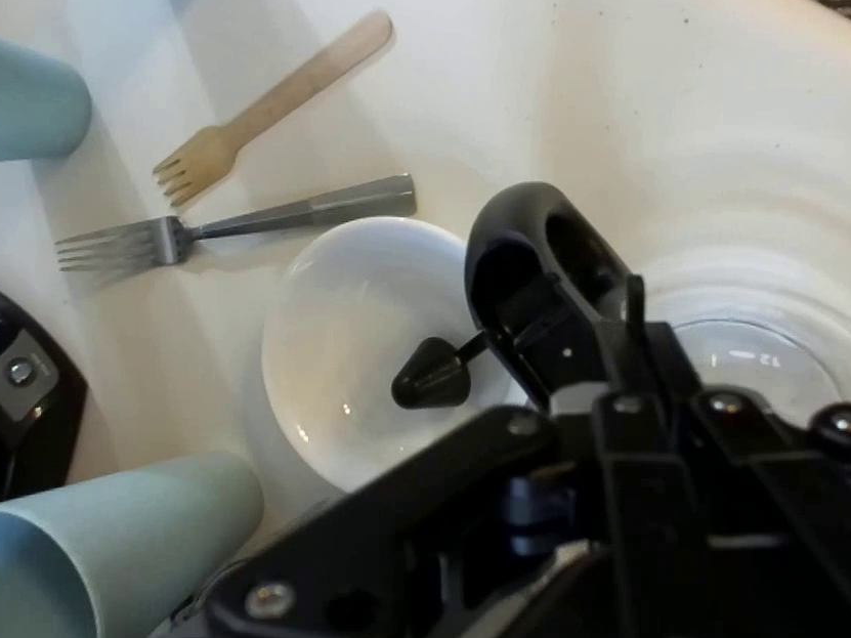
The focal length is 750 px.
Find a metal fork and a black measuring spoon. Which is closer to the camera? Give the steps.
Metal fork: at (300, 215), depth ≈ 37.7 cm
Black measuring spoon: at (432, 379), depth ≈ 34.1 cm
Depths: 34.1 < 37.7
Closer: black measuring spoon
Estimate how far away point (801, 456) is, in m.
0.105
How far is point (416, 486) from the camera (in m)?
0.105
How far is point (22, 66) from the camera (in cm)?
37.7
